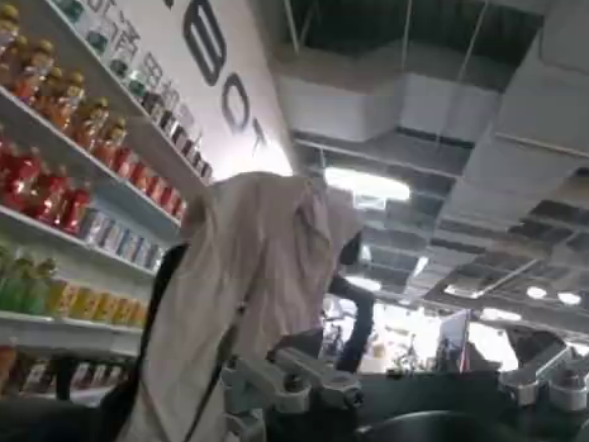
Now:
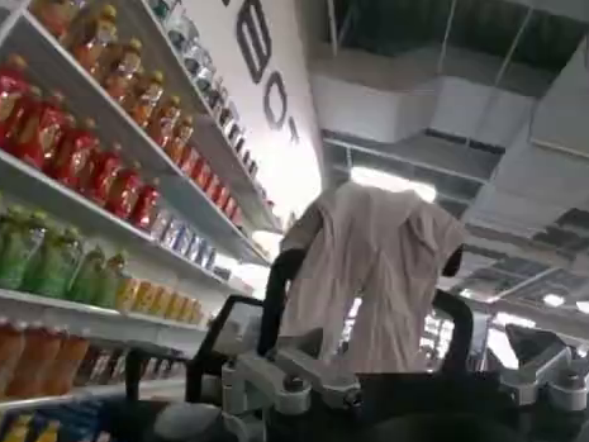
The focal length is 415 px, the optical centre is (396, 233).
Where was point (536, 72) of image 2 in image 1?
[497, 67]
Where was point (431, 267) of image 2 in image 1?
moved
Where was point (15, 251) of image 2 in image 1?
out of view
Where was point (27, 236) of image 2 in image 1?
out of view
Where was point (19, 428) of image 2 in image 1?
out of view
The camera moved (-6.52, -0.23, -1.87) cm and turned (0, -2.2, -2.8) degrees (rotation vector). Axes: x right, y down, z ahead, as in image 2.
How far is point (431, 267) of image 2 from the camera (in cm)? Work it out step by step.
Same point in image 1: it moved, so can't triangulate
Depth by eye ≈ 74.5 cm
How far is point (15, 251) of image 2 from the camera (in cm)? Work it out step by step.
Same point in image 1: out of view, so can't triangulate
Depth by eye ≈ 89.0 cm
